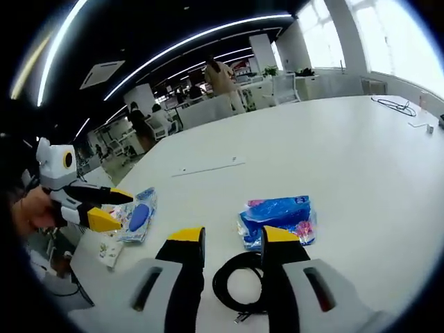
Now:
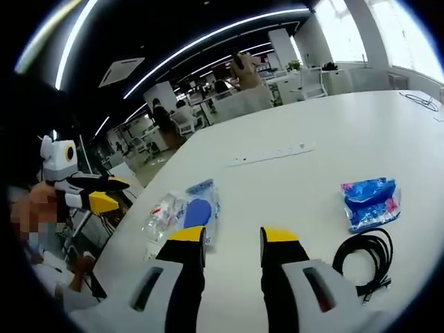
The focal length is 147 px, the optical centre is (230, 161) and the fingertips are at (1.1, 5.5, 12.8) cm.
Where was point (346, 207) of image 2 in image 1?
[241, 225]
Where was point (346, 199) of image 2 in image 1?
[242, 217]
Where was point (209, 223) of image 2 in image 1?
[144, 225]
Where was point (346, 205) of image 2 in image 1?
[242, 223]
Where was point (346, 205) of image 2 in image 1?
[243, 222]
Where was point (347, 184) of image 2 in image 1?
[256, 200]
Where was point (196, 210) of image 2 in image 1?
[139, 213]
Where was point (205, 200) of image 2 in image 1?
[146, 205]
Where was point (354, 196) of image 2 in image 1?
[255, 215]
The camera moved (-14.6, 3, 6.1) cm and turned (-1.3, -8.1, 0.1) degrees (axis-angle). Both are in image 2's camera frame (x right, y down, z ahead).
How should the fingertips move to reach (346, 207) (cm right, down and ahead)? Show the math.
Same point in image 1: (241, 225)
Lens distortion: too large to triangulate
Estimated depth ≈ 19.0 cm
Right of the camera ≈ 20.7 cm
Down from the camera ≈ 8.2 cm
Offset = (right, down, depth) - fingertips = (20.7, 8.2, 19.0) - (1.1, 5.5, 12.8) = (19.6, 2.7, 6.2) cm
Between the fingers? no
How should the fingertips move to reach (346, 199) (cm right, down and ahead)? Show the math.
Same point in image 1: (242, 217)
Lens distortion: too large to triangulate
Estimated depth ≈ 19.2 cm
Right of the camera ≈ 20.5 cm
Down from the camera ≈ 6.7 cm
Offset = (right, down, depth) - fingertips = (20.5, 6.7, 19.2) - (1.1, 5.5, 12.8) = (19.4, 1.2, 6.4) cm
Between the fingers? no
